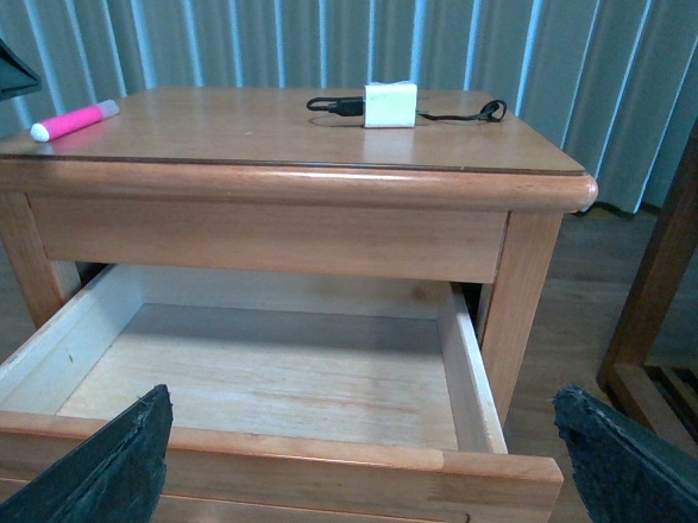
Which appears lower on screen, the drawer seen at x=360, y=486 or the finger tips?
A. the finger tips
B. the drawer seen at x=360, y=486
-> B
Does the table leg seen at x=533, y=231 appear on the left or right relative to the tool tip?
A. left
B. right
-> B
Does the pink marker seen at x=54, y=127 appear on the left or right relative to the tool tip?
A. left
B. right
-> A
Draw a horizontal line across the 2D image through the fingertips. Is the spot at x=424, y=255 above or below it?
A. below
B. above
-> B
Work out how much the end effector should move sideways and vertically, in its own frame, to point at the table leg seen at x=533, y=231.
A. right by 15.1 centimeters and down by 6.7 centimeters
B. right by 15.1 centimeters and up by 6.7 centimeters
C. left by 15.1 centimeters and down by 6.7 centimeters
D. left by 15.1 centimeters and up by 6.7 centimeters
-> A
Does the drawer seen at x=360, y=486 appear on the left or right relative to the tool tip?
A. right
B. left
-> A
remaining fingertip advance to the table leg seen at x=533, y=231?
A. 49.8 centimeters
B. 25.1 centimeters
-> B
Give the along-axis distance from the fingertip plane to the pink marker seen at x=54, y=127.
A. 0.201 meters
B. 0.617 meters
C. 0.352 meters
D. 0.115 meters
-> C
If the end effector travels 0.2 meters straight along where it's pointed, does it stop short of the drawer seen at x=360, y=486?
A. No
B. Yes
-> A
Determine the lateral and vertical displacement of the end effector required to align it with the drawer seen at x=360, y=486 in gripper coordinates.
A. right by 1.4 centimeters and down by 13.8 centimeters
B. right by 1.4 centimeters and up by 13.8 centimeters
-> A
